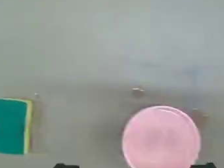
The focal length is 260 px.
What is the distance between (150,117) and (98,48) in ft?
0.53

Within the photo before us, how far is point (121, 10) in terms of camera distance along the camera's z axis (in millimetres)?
478

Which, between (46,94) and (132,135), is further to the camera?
(46,94)

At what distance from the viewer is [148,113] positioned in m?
0.46

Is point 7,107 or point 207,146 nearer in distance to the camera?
point 207,146

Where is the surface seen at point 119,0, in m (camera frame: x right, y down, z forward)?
(0.016, -0.155, 0.477)

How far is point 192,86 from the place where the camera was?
0.47 metres

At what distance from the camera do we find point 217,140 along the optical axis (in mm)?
470

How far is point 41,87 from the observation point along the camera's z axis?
0.52 meters

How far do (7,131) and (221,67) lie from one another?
422 mm

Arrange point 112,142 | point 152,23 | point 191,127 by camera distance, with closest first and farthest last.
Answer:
point 191,127
point 152,23
point 112,142

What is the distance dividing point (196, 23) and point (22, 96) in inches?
14.26

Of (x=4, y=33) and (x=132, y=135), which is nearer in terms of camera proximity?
(x=132, y=135)

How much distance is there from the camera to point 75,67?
502 mm

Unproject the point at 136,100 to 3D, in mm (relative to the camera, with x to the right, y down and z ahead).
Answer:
(49, 31, 488)

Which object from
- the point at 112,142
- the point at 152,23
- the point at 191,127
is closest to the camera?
the point at 191,127

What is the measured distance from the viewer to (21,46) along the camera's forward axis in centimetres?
51.5

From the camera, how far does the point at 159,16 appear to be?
1.535 ft

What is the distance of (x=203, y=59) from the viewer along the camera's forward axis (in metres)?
0.46

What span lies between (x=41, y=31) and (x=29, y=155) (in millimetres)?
246

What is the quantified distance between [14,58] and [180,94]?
32.3 centimetres

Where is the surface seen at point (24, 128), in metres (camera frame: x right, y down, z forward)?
(-0.161, 0.084, 0.505)

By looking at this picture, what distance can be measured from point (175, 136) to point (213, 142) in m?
0.08
